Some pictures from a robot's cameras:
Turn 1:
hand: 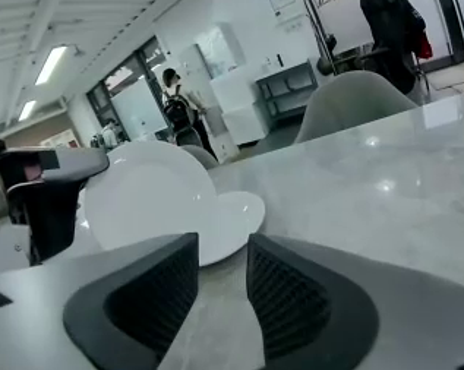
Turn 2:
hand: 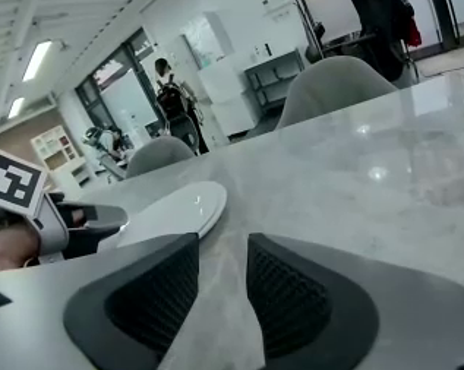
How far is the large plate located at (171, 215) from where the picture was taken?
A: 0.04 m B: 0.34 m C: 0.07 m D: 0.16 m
B
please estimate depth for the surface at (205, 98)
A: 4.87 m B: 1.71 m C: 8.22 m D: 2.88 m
D
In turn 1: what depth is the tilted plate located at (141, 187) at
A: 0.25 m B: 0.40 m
A
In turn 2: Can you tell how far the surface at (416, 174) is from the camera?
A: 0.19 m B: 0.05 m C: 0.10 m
A
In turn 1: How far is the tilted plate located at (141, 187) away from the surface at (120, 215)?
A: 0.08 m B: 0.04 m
B
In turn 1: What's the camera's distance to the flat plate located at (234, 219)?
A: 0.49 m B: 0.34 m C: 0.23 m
B
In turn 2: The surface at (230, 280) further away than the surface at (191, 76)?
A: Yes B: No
B
